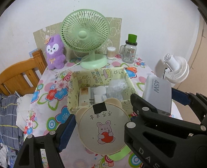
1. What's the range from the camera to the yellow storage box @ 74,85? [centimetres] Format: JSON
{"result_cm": 28.0}
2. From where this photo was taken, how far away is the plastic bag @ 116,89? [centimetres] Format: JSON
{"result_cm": 27.7}
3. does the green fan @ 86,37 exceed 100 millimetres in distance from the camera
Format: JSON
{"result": true}
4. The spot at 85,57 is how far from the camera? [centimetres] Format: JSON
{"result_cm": 52.8}
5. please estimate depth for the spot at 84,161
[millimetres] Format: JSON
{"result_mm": 168}
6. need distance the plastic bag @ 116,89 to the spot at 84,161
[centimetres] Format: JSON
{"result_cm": 25.5}
